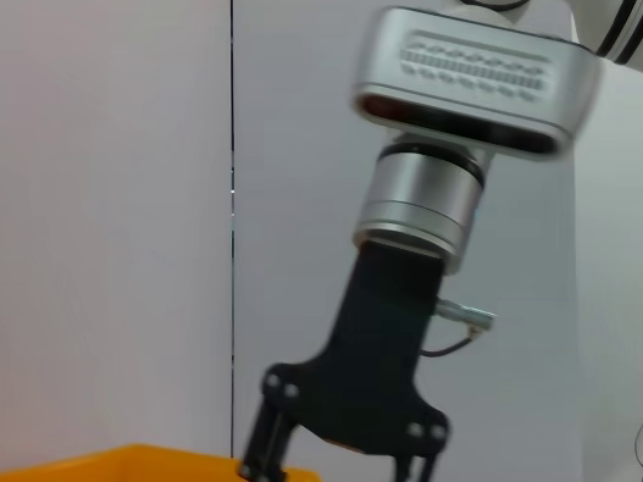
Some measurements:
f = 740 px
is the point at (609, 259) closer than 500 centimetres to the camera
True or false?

True

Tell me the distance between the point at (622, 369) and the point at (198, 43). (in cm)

177.6

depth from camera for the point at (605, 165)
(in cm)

222.5

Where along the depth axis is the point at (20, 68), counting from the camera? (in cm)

61.2

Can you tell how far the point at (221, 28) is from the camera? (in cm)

92.2

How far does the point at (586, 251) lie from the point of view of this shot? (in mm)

2224

